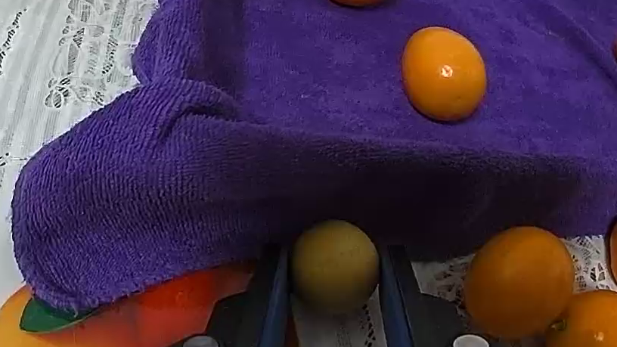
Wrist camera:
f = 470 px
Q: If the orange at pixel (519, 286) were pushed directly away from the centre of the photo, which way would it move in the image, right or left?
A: right
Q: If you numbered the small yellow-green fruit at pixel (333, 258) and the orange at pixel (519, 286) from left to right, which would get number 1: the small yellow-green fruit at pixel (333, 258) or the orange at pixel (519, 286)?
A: the small yellow-green fruit
